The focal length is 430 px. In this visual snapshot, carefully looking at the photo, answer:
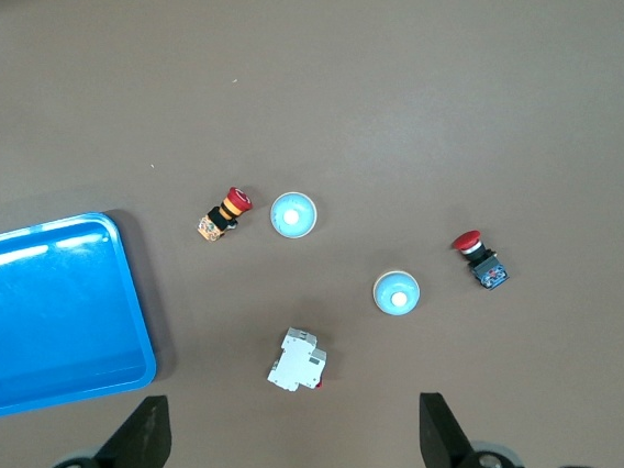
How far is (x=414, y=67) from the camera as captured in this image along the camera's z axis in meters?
0.57

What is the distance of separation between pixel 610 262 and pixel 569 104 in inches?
8.74

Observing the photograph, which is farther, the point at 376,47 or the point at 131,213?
the point at 131,213

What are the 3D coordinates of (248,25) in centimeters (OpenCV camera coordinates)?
(-8.5, -28.0, 58.0)

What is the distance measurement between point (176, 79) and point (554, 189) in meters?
0.54

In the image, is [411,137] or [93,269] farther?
[93,269]

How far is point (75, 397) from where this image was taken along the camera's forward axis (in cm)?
62.5

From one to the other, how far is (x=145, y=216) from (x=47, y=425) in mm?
377

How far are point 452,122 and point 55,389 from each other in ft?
2.30

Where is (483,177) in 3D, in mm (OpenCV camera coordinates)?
(234, -77, 575)

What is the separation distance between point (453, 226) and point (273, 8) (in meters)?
0.38

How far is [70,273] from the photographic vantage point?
0.64 meters

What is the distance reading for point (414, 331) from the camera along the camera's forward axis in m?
0.61

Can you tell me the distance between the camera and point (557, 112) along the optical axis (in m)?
0.56

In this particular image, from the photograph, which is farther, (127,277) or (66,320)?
(66,320)

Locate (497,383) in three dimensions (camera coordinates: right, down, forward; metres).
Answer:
(0.270, 0.219, 0.604)

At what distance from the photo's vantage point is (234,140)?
0.60 m

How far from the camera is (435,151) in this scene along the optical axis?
577 mm

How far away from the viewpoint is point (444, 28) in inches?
22.01

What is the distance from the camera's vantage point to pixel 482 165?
22.57 inches

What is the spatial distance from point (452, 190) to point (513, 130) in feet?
0.37
